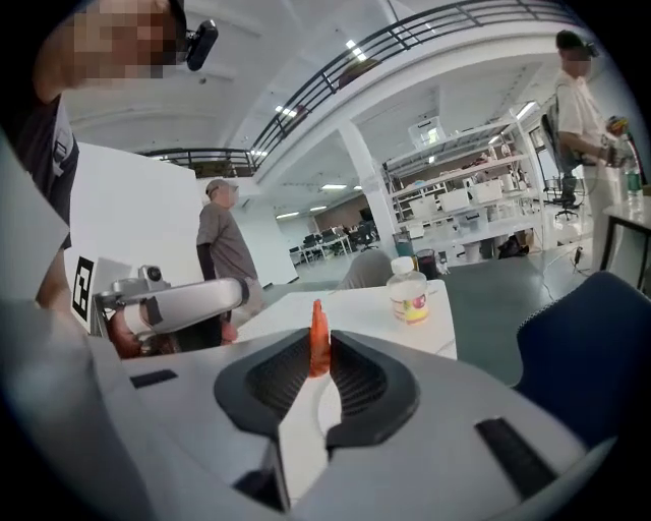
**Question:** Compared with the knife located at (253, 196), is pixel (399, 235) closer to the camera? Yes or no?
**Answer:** This photo doesn't show any knife.

